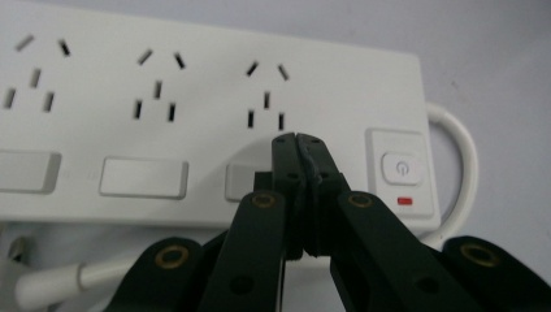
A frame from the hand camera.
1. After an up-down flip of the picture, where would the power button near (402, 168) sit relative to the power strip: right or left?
right
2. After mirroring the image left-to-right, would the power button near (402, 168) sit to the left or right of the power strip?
left
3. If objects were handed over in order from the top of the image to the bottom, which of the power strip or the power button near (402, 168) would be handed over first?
the power strip
